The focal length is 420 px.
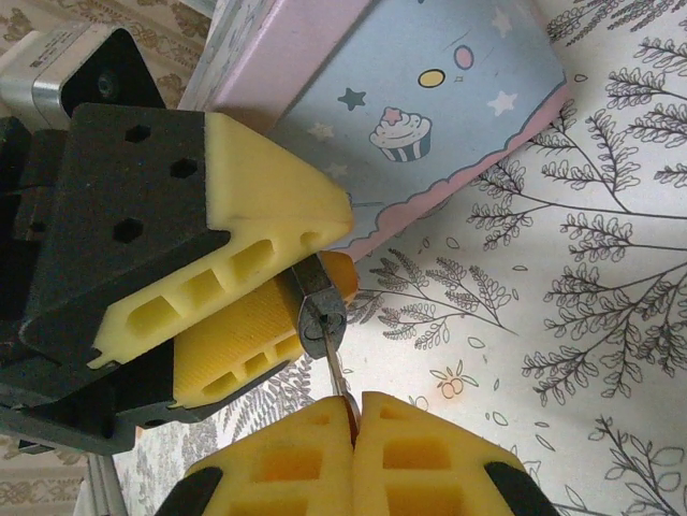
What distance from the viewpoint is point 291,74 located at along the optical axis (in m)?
0.096

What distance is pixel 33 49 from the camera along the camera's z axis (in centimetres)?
13.3

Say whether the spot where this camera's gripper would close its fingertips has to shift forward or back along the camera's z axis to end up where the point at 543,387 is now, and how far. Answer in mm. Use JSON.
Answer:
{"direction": "forward", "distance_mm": 21}

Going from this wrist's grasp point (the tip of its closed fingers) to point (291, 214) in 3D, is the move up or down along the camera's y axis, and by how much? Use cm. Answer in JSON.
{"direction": "up", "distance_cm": 4.5}

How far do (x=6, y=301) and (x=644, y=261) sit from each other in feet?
0.458

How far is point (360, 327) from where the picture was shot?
0.183 meters

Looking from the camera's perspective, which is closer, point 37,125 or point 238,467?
point 238,467

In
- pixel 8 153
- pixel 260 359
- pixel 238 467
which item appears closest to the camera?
pixel 238 467

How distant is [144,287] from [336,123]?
63mm

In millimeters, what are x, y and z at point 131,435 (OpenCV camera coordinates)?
(-64, 53, 124)

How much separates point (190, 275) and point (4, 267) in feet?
0.126

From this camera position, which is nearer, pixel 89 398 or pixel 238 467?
pixel 238 467

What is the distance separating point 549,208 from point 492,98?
0.039m

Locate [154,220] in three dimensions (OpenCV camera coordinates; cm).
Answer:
(-3.7, -0.7, 7.9)

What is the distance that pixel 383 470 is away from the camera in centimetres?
6.2

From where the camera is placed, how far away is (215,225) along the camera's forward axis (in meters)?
0.079

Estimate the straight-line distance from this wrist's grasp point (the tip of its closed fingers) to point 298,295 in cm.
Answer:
3.0

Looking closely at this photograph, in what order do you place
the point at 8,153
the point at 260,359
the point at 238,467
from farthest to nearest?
the point at 260,359, the point at 8,153, the point at 238,467

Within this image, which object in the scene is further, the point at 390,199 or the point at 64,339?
the point at 390,199

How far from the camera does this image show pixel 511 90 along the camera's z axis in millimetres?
105

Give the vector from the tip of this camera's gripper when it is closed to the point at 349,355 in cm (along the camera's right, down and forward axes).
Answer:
(0.0, 0.7, 9.1)

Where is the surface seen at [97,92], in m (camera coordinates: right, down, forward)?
(-0.082, -0.054, 0.136)

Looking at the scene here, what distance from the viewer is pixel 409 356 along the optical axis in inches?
6.15

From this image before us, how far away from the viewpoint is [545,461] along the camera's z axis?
0.109 m

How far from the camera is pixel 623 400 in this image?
98 millimetres

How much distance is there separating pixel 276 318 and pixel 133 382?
43mm

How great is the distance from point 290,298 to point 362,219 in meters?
0.046
